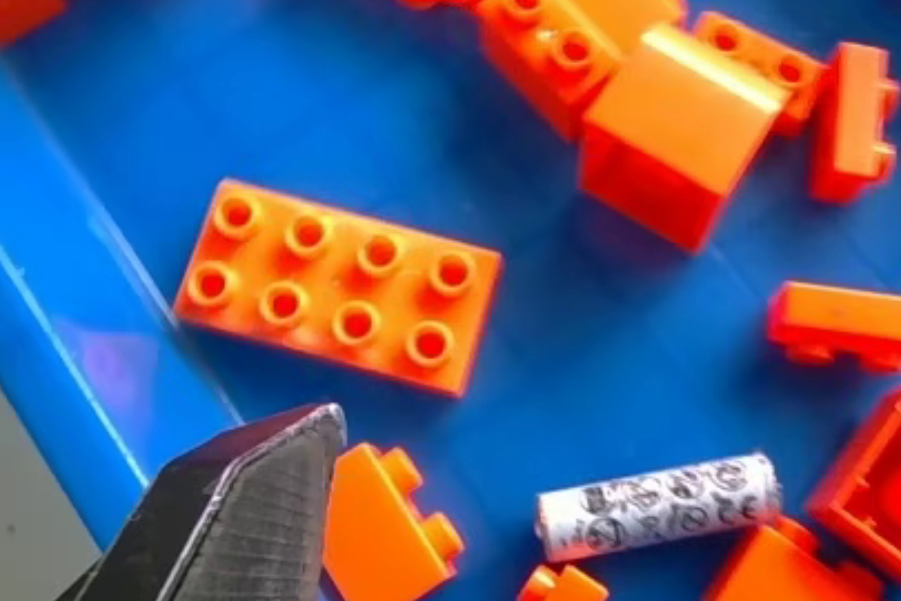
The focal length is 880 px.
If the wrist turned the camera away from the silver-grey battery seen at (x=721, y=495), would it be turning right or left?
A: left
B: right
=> A
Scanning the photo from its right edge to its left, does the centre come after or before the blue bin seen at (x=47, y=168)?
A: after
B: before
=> B
